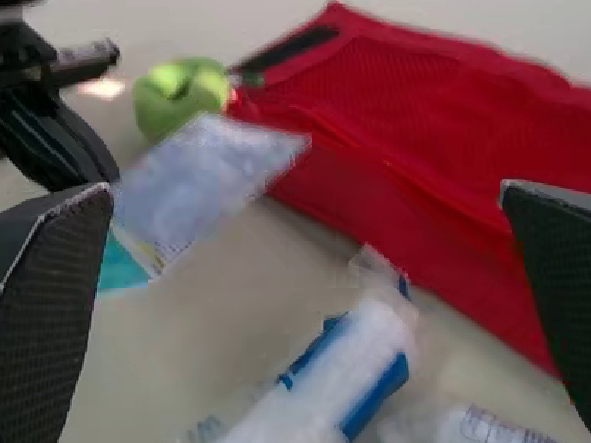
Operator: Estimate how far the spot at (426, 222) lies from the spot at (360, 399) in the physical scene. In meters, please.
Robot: 0.089 m.
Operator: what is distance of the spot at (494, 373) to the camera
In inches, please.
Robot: 8.4 in.
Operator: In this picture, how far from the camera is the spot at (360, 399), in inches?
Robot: 7.6 in.
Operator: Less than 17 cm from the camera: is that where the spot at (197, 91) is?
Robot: No.
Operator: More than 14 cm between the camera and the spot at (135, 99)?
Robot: Yes.
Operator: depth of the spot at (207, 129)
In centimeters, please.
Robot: 24.4 cm.
